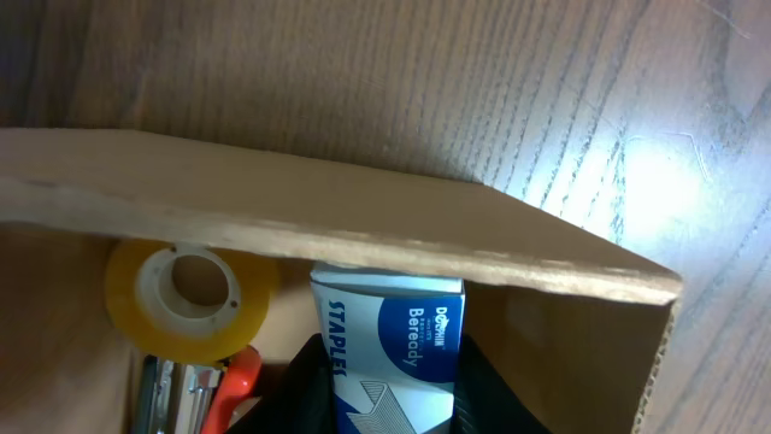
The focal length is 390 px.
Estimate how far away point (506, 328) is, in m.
0.111
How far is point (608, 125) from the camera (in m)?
0.154
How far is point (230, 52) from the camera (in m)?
0.139
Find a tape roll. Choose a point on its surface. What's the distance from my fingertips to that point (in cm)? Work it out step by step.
Where the fingertips would meet: at (384, 356), depth ≈ 9.5 cm
Tape roll: at (194, 333), depth ≈ 14.1 cm
Forward = object depth - fingertip depth = 14.1 - 9.5 = 4.6 cm
Right of the fingertips ≈ -6.9 cm
Down from the fingertips ≈ 0.8 cm
Total distance = √(forward² + right² + down²) = √(4.6² + (-6.9)² + 0.8²) = 8.3 cm
